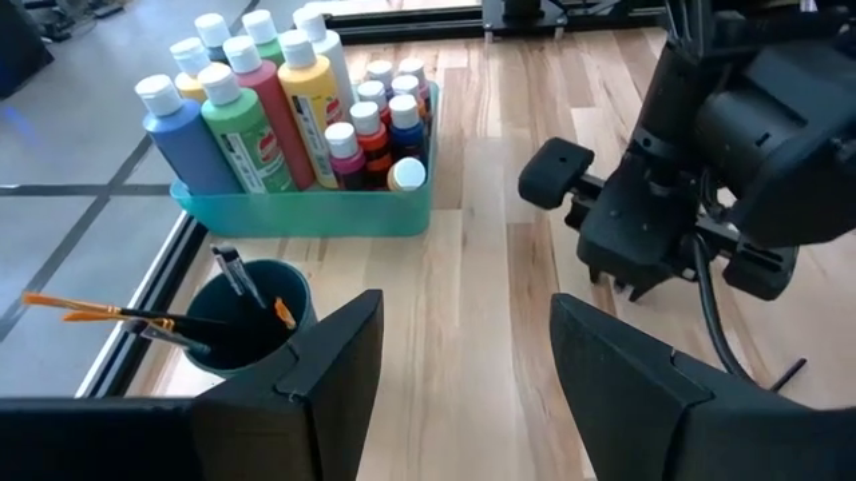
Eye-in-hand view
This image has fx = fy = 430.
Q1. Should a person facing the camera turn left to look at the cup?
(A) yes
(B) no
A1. B

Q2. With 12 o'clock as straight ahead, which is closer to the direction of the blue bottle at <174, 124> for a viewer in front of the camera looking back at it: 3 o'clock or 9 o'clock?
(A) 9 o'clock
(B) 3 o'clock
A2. B

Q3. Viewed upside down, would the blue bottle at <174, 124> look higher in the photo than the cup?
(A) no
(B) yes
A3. A

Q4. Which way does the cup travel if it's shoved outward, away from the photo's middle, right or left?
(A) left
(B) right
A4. A

